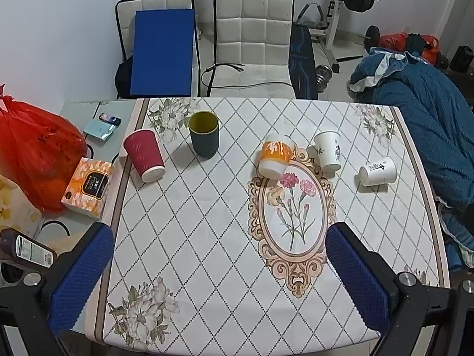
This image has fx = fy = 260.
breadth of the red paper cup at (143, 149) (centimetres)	7
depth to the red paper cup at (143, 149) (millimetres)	582
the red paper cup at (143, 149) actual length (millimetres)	128
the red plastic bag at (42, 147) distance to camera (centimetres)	51
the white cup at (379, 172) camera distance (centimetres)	54
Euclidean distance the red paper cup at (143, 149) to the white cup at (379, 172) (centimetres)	57
